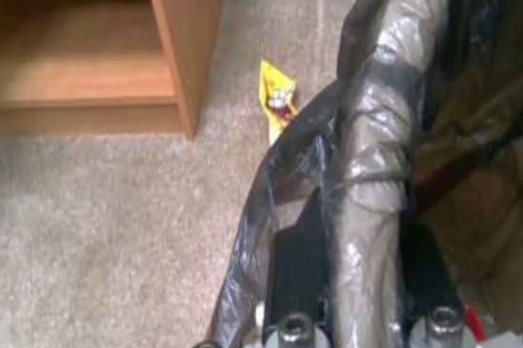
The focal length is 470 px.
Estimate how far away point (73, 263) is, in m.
0.65
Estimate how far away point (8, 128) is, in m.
0.76
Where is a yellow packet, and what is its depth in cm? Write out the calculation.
Position in the image: (278, 96)
Edges: (259, 102), (294, 98)
Apparent size = sqrt((294 - 259)^2 + (102 - 98)^2) = 35 px
Real size ≈ 5.6 cm
Distance from the camera = focal length * real size / apparent size = 470 * 5.6 / 35 = 75.2 cm
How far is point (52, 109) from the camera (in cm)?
73.3
